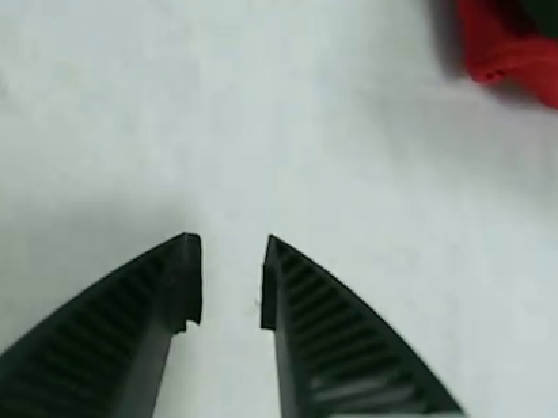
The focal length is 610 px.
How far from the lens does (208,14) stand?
16.8 centimetres

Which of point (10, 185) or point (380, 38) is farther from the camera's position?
point (380, 38)

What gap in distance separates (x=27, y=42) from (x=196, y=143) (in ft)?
0.171

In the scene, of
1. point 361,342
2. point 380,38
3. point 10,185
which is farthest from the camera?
point 380,38

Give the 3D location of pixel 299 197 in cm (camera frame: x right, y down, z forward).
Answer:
(0.5, -0.3, 16.3)

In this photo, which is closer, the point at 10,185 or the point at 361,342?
the point at 361,342

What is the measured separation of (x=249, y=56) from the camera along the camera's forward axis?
0.551ft

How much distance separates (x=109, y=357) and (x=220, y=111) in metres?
0.084

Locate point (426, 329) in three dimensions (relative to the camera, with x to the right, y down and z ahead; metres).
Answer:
(0.038, 0.031, 0.163)

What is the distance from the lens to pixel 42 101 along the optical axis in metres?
0.154

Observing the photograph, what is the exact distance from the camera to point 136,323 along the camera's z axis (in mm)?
105

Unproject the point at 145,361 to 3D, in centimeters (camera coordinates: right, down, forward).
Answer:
(-2.2, 2.6, 10.4)

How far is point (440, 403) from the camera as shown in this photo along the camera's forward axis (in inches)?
3.48

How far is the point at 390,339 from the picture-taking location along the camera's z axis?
0.102m

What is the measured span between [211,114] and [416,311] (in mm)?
74

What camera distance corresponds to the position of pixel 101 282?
11.4cm

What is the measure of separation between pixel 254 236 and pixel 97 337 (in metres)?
0.064

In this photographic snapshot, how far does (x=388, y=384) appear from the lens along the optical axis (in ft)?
0.302

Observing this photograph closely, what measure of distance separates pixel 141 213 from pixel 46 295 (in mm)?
30

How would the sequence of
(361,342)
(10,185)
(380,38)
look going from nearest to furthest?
(361,342) → (10,185) → (380,38)

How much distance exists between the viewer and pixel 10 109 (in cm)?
15.2

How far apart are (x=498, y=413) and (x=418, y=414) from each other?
88mm
